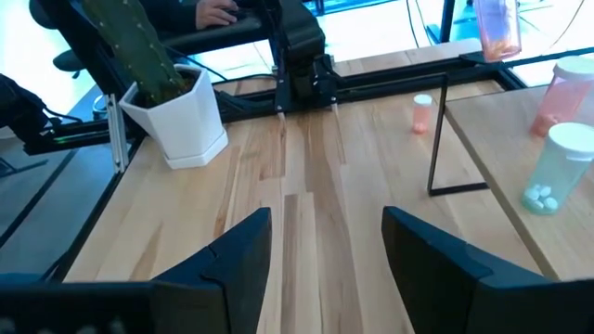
Operator: Please find the distance between the pink medicine bottle at pixel (570, 86) and the gripper's fingertips. No need to be exact. Say it as you would aloud.
Robot: Twenty-four centimetres.
Operator: Is the separation between the white cap at pixel (570, 134) and the tool tip below 30 centimetres? Yes or no?
Robot: Yes.
